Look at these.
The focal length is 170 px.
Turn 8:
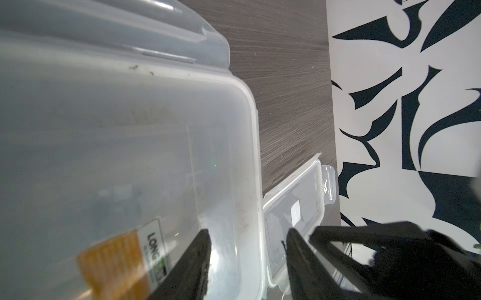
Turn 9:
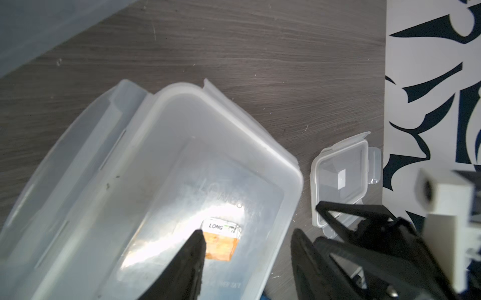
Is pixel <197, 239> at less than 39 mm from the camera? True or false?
False
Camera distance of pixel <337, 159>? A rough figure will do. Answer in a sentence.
The depth of pixel <337, 159> is 362 mm.
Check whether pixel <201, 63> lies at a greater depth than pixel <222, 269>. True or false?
True
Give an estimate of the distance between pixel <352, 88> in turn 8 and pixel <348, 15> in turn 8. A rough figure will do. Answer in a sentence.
Going straight from pixel <352, 88> in turn 8 to pixel <348, 15> in turn 8 covers 163 mm.
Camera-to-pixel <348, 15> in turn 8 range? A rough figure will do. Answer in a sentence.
The depth of pixel <348, 15> in turn 8 is 407 mm.
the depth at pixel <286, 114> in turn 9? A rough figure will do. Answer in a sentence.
The range from the camera to pixel <286, 114> in turn 9 is 278 mm.
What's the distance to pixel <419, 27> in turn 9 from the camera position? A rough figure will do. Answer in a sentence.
Seen from the camera, pixel <419, 27> in turn 9 lies at a depth of 431 mm.
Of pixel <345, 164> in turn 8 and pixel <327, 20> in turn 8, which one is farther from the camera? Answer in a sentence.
Comparing pixel <345, 164> in turn 8 and pixel <327, 20> in turn 8, the more distant object is pixel <345, 164> in turn 8.
